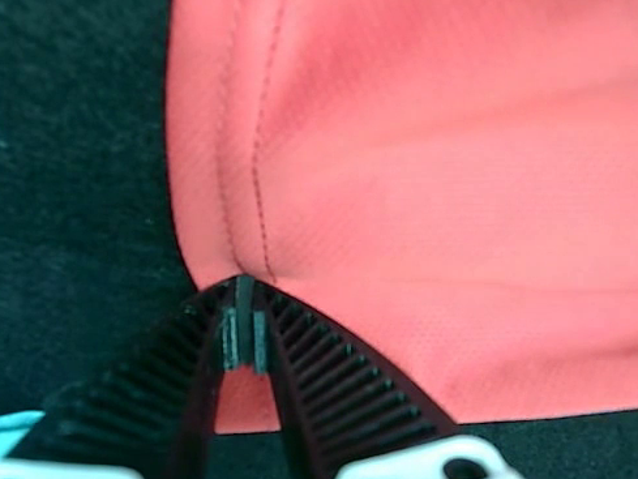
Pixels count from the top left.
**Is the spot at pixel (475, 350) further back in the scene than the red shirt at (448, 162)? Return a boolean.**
true

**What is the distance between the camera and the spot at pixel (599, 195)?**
roughly 14.3 cm

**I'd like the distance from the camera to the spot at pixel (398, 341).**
roughly 14.7 cm

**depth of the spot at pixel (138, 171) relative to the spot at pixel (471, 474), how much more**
roughly 4.0 cm

